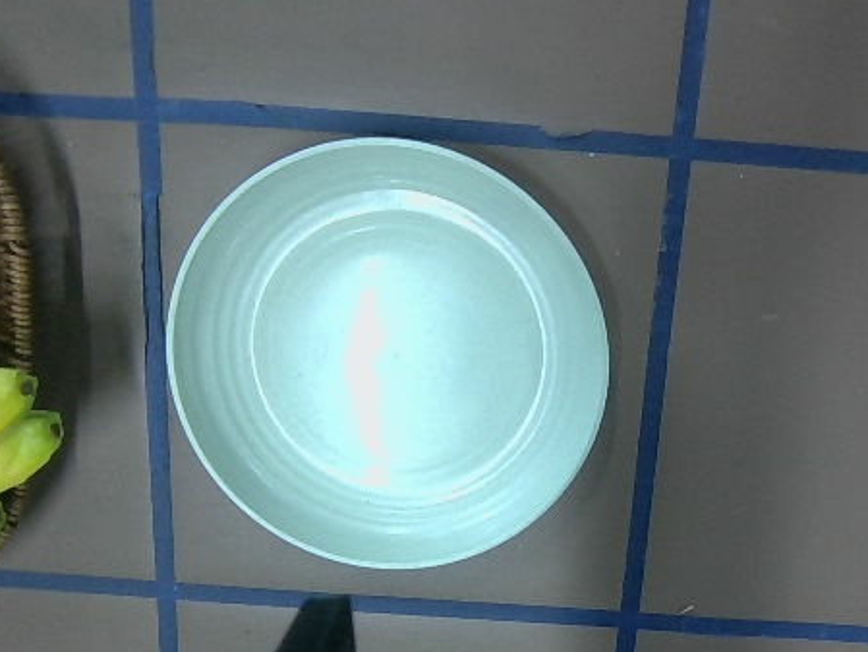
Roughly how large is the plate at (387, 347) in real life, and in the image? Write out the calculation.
True size ~ 19.7 cm
Edges: (169, 353), (607, 353)
Apparent size = 607 - 169 = 438 px
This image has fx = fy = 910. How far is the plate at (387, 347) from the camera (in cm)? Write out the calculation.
Depth = focal length * true size / apparent size = 910 * 19.7 / 438 = 40.9 cm
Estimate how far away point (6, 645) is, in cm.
47.1
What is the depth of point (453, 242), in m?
0.41
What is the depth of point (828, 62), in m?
0.40
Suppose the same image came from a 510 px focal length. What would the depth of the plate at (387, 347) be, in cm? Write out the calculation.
Depth = focal length * true size / apparent size = 510 * 19.7 / 438 = 22.9 cm
